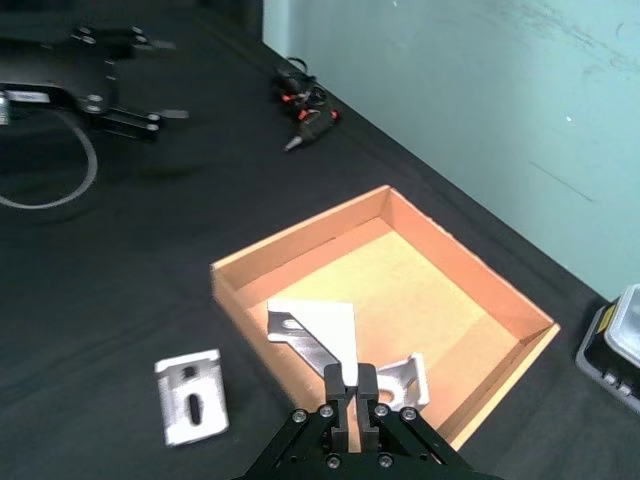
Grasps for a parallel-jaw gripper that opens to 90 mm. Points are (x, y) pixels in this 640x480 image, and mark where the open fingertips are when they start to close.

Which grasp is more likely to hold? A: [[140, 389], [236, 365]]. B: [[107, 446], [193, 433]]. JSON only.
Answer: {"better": "A", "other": "misses"}

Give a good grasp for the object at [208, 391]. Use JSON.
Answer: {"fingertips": [[147, 417], [238, 392]]}

